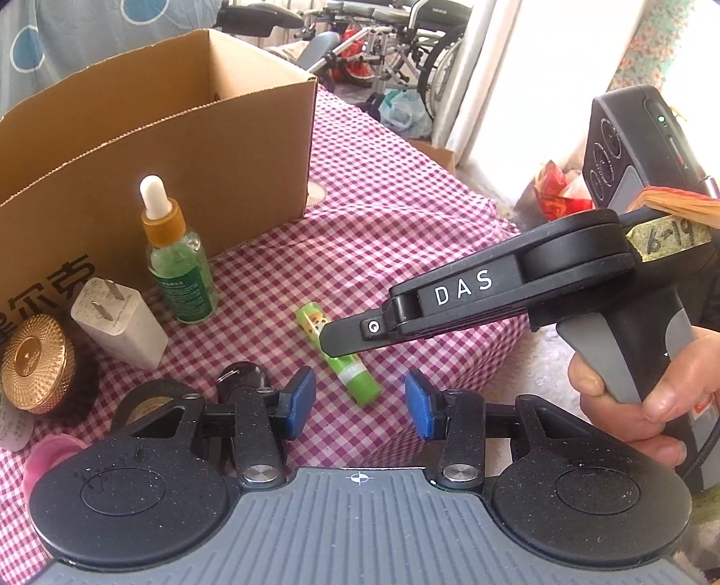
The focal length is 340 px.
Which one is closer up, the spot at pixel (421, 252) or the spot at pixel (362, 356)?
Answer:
the spot at pixel (362, 356)
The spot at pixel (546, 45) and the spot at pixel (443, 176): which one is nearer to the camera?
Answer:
the spot at pixel (443, 176)
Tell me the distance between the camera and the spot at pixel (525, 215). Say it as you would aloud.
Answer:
forty-one inches
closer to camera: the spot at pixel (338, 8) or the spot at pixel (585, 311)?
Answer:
the spot at pixel (585, 311)
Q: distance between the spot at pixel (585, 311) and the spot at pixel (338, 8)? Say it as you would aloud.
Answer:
fifty-five inches
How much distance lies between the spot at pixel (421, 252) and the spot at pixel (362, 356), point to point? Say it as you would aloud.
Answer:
four inches
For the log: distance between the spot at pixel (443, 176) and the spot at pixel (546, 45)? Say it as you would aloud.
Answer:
thirty-three inches
